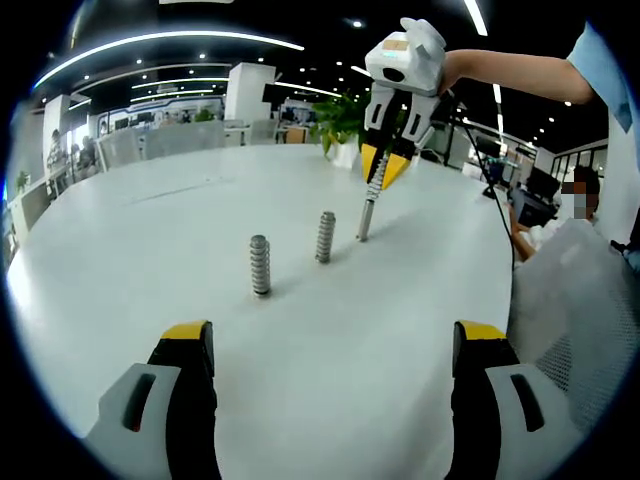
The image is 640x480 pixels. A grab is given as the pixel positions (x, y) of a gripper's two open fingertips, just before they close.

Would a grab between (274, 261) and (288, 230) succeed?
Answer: No

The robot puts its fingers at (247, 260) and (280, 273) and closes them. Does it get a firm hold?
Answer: Yes

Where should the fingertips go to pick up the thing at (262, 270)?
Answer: [[230, 267], [293, 274]]

